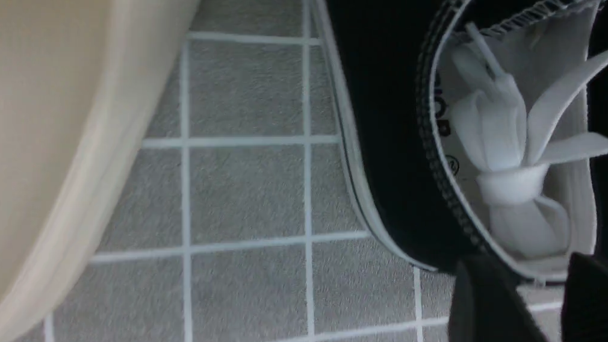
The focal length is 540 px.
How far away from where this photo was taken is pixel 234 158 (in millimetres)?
217

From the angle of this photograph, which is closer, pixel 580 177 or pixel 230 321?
pixel 580 177

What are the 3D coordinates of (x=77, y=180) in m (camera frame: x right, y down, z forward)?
(-0.066, 0.003, 0.163)

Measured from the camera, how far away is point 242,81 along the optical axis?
0.718ft

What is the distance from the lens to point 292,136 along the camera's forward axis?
0.224m

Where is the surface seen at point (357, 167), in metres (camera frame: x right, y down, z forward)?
(0.021, -0.002, 0.214)

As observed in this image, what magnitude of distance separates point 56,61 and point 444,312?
184mm

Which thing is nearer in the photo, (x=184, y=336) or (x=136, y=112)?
(x=136, y=112)

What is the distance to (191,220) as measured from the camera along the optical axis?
21.2 cm

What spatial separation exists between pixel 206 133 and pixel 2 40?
74mm

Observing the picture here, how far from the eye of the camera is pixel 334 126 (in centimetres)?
22.9

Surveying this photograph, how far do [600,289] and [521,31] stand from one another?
0.110m

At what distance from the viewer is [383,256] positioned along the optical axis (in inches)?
9.17

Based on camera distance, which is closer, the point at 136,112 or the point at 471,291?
the point at 471,291

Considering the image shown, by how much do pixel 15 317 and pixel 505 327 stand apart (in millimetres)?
145

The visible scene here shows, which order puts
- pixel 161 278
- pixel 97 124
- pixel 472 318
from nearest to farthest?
1. pixel 472 318
2. pixel 97 124
3. pixel 161 278

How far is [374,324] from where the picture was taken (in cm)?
23.1

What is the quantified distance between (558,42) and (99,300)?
0.185 meters

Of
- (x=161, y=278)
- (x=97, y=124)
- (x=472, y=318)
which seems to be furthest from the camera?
(x=161, y=278)

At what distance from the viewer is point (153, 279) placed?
207 mm

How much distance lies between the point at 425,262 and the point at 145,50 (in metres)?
0.120

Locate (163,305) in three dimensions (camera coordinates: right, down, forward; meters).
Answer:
(-0.053, 0.051, 0.208)

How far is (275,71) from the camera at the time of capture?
0.222 m
